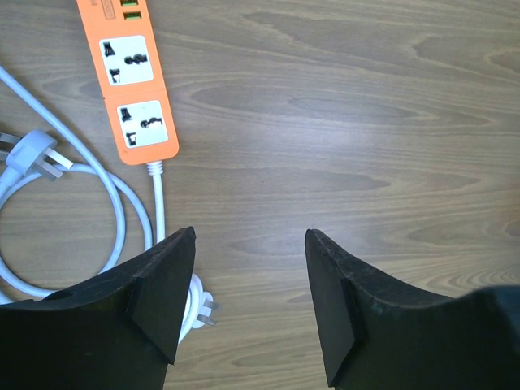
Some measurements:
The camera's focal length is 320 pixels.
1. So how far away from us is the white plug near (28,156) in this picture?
0.236 m
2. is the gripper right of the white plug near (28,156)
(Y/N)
Y
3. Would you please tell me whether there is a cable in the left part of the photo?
Yes, there is a light blue cable on the left.
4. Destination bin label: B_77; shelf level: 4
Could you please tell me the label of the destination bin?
B_77
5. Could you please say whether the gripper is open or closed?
The gripper is open.
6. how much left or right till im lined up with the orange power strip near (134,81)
left 0.094 m
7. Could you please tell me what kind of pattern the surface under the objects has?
Wood grain
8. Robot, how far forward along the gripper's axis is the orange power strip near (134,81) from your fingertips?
0.147 m
